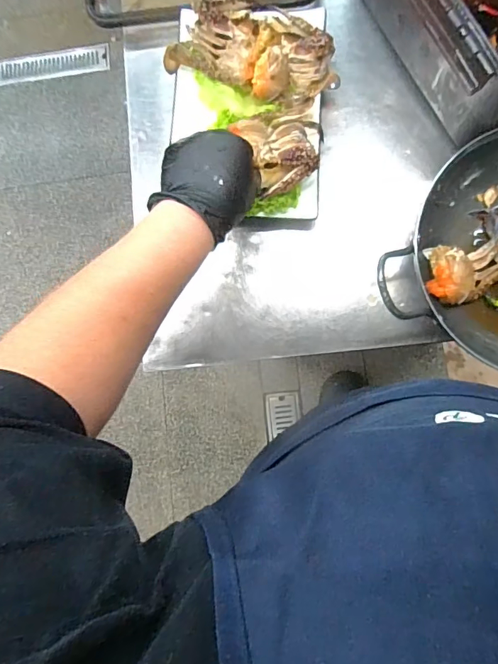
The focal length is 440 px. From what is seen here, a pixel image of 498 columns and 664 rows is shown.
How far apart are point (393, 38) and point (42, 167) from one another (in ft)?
4.051

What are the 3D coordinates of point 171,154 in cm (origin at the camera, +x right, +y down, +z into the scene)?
(-7.1, -16.4, 39.8)

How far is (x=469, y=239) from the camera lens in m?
0.465

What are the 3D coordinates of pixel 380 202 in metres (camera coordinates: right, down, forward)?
(0.151, -0.149, 0.482)

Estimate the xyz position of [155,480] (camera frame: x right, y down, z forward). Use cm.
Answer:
(-25.4, 40.5, 129.2)

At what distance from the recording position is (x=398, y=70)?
0.485 meters

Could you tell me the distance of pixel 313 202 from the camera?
471mm

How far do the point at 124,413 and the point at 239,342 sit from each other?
3.040 feet

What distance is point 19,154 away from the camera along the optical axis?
140.6cm

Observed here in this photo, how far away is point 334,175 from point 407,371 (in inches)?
32.45

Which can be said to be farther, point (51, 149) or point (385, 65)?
point (51, 149)

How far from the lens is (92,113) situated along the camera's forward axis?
54.32 inches

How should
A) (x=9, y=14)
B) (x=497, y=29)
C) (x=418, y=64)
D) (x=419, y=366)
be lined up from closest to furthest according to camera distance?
1. (x=497, y=29)
2. (x=418, y=64)
3. (x=419, y=366)
4. (x=9, y=14)

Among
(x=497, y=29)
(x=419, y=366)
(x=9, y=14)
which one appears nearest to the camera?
(x=497, y=29)

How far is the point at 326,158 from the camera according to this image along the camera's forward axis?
499mm

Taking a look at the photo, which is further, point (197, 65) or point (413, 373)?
point (413, 373)

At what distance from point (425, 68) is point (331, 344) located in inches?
12.68

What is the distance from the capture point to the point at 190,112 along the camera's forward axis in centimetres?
50.2

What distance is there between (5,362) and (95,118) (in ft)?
4.352

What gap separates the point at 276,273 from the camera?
1.654 ft

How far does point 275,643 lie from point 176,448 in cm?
115.3

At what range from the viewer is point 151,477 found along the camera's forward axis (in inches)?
51.11

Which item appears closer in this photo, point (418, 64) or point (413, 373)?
point (418, 64)
